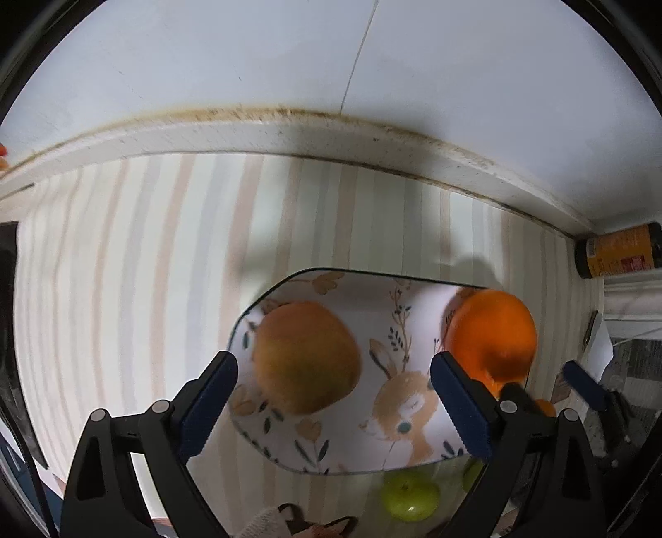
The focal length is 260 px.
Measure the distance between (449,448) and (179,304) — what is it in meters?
0.263

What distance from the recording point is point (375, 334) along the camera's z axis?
7.41 inches

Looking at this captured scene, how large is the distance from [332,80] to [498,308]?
181 mm

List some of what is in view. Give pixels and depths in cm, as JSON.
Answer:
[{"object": "striped cloth", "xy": [123, 269], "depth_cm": 16.5}, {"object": "plate", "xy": [418, 286], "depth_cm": 17.8}, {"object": "apple", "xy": [305, 357], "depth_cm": 12.0}]

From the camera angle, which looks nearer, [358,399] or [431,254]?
[358,399]

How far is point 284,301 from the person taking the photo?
166 millimetres

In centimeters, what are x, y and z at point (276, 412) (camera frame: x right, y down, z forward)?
(-4.2, 9.8, 16.9)

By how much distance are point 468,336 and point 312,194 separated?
0.157m

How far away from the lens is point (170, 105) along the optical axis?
129 mm

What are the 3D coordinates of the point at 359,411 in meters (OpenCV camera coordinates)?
(0.021, 0.103, 0.182)

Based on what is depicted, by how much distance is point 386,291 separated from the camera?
0.179 meters

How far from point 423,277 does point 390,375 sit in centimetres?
8.6

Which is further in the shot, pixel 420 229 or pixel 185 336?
pixel 420 229

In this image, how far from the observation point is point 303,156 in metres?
0.196

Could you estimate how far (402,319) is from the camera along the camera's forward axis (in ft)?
0.627

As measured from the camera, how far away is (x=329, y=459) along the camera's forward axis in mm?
162

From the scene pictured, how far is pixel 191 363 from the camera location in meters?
0.171

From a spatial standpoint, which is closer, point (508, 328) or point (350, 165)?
point (508, 328)
